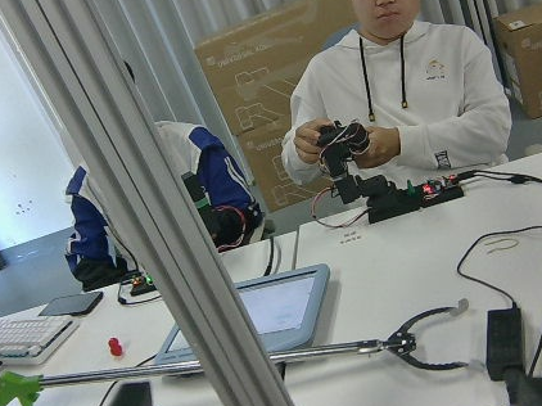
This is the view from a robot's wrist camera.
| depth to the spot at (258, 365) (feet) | 2 |
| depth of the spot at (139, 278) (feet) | 4 |
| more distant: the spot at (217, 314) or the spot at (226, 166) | spot at (226, 166) |
